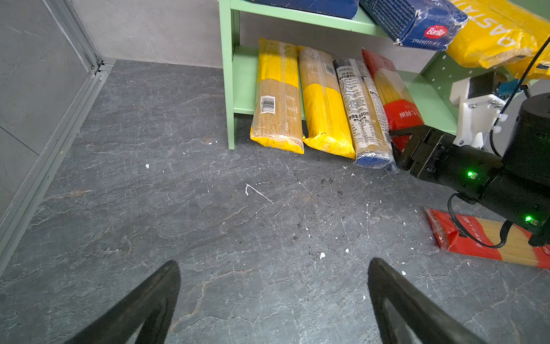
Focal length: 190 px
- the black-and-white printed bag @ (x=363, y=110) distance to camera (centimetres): 34.2
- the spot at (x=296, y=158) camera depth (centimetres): 46.0
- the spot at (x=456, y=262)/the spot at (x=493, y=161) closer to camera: spot at (x=493, y=161)
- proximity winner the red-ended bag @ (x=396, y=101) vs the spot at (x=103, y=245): spot at (x=103, y=245)
